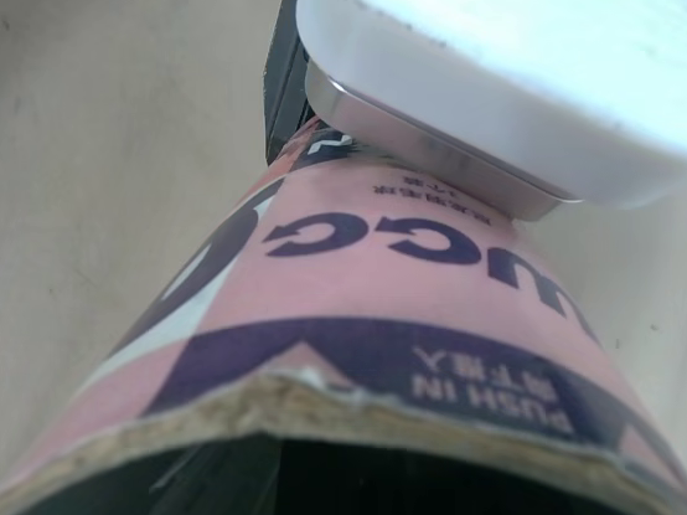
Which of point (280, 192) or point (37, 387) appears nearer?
point (280, 192)

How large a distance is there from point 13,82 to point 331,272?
0.153 m

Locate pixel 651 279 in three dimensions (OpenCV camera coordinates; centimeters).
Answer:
(14.3, 1.0, 22.0)

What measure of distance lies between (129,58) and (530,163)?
0.149 meters

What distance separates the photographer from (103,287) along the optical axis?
0.158 m

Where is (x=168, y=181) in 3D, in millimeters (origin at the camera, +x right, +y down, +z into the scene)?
(-60, -26, 166)

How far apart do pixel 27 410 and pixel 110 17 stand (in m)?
0.130

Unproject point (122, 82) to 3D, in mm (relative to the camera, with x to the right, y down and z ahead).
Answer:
(-74, -58, 163)

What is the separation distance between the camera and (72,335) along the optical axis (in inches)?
6.12

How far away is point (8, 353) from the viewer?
0.150 m

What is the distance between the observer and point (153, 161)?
164mm

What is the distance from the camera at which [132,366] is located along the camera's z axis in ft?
0.171

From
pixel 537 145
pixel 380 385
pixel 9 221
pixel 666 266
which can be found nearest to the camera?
pixel 380 385

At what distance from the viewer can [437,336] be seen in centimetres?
4.8

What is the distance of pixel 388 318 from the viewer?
0.049m

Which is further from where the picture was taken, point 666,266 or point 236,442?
point 666,266

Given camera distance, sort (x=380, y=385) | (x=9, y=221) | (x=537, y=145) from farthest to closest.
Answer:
(x=9, y=221) > (x=537, y=145) > (x=380, y=385)

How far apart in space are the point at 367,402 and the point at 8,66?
0.566ft

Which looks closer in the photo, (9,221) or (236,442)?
(236,442)

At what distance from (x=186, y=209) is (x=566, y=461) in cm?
14.9

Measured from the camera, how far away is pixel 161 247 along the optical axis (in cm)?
16.4

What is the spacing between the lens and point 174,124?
0.167 m

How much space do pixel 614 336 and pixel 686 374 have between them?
48 millimetres
